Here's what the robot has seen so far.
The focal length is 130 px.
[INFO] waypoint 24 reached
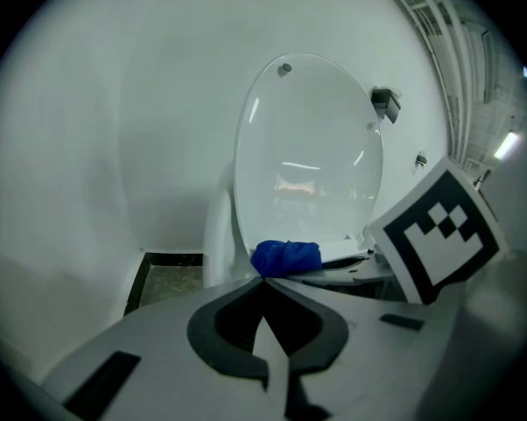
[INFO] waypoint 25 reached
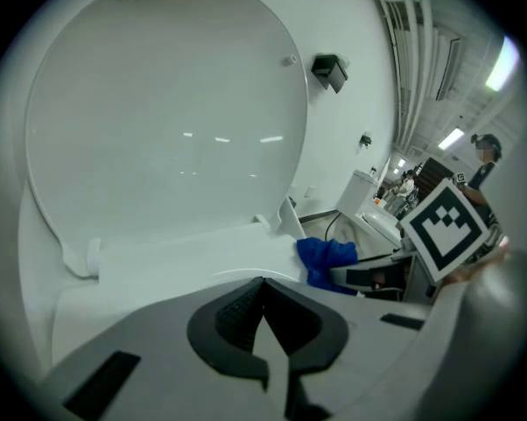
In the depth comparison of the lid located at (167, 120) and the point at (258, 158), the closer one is the lid located at (167, 120).
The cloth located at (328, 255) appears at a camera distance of 17 centimeters.
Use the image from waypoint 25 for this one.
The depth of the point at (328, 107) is 63 centimeters.
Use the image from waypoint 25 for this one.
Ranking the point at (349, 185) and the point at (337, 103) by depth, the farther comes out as the point at (349, 185).
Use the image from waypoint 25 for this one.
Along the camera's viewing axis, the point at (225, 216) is 20 centimeters out.
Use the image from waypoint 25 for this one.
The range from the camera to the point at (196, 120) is 13 centimeters.
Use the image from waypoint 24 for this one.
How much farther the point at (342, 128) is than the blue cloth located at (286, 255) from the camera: 8 centimeters.
